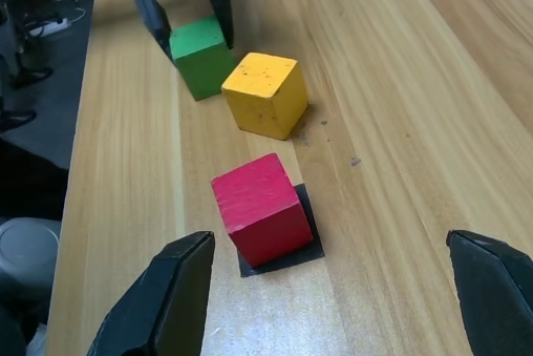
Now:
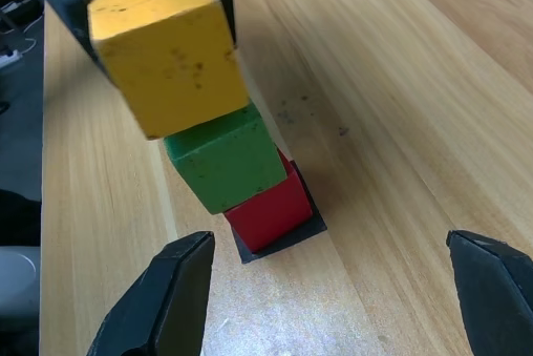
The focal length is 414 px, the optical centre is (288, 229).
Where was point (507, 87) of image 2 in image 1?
[519, 141]
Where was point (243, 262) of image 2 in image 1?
[242, 275]
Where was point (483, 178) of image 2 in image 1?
[480, 228]
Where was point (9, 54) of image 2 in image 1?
[59, 21]
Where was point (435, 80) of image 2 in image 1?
[452, 123]
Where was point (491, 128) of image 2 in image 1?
[497, 180]
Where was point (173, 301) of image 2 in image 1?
on the gripper
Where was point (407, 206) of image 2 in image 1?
[403, 245]
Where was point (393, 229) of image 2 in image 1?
[386, 266]
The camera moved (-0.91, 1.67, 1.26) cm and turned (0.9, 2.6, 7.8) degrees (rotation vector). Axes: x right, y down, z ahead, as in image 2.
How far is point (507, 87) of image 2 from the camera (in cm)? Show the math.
Same point in image 1: (519, 141)
Lens distortion: small
Without the rotation = (519, 141) rotated by (-0.9, -2.6, -7.8) degrees = (481, 121)
Parallax in y = 121 - 87 = 34 px
Pixels from centre = 121 - 229 = -108 px
Depth = (focal length * move down - pixels from centre * move ahead) / parallax = (414 * 1.67 - (-108) * 1.26) / 34 = (691.38 - (-136.08)) / 34 = 827.46 / 34 = 24.3 cm
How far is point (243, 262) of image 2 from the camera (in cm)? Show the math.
Same point in image 1: (242, 275)
Lens distortion: small
Without the rotation = (242, 275) rotated by (-0.9, -2.6, -7.8) degrees = (230, 289)
Parallax in y = 289 - 262 = 27 px
Pixels from centre = 289 - 229 = 60 px
Depth = (focal length * move down - pixels from centre * move ahead) / parallax = (414 * 1.67 - 60 * 1.26) / 27 = (691.38 - 75.6) / 27 = 615.78 / 27 = 22.8 cm
